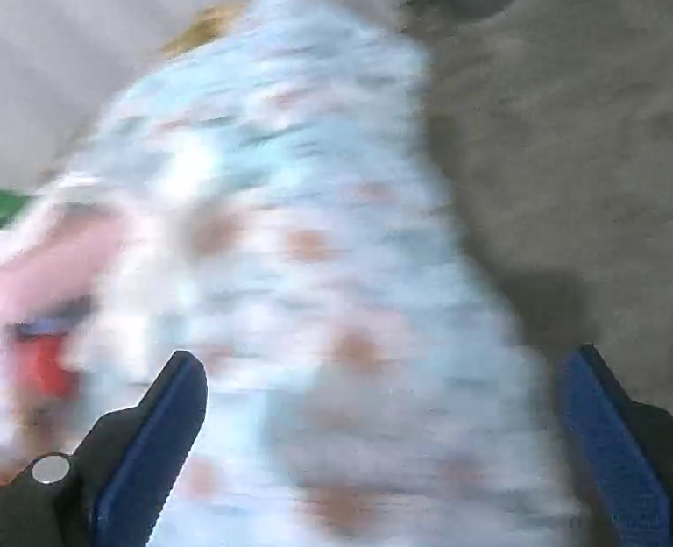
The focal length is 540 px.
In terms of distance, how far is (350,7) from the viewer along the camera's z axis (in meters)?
1.222

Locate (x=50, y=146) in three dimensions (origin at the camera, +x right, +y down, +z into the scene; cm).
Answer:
(-77.8, -32.2, 128.8)

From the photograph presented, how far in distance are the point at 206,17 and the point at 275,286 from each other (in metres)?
0.391

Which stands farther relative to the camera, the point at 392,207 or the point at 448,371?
the point at 392,207

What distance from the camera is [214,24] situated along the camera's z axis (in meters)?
0.489

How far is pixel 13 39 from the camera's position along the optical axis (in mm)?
1069

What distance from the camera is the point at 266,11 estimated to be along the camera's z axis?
1.487ft

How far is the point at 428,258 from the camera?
0.286m

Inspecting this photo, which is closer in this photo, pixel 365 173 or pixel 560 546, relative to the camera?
pixel 560 546

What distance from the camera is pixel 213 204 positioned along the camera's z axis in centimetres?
28.9

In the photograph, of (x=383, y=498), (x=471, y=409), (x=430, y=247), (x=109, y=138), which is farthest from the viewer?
(x=109, y=138)

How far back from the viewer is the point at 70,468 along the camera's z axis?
0.237 ft

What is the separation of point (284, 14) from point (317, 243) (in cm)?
29.7

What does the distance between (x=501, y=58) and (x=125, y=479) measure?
1.062m

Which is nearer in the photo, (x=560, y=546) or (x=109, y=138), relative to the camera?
(x=560, y=546)

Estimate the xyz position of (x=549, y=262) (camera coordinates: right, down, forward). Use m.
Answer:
(0.290, -0.012, 0.701)

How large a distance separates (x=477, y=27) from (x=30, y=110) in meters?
1.127

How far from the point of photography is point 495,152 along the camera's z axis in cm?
85.8

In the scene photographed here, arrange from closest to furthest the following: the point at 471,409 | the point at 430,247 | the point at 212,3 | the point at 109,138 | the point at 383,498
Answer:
the point at 383,498
the point at 471,409
the point at 430,247
the point at 109,138
the point at 212,3

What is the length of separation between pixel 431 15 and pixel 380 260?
1.134 m

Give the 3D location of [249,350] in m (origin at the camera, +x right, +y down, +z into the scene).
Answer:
(-0.037, 0.032, 0.224)

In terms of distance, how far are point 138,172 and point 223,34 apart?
162 mm

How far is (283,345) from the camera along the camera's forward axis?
8.58 inches
